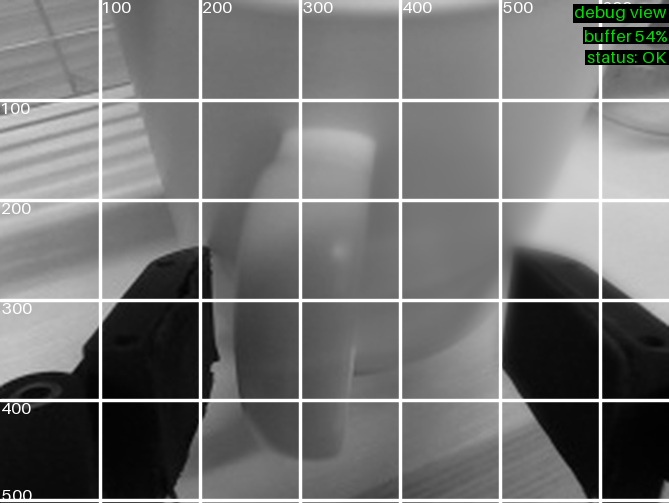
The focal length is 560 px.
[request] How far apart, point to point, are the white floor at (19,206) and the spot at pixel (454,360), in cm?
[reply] 12.9 centimeters
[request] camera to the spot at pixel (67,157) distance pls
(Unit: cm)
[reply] 16.8 centimeters
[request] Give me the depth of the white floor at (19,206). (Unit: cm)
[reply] 15.7 centimeters
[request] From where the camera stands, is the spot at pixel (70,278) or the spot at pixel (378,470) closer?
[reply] The spot at pixel (378,470)
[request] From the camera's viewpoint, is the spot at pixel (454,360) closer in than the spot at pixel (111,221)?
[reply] Yes
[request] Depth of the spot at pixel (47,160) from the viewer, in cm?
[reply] 16.7 centimeters
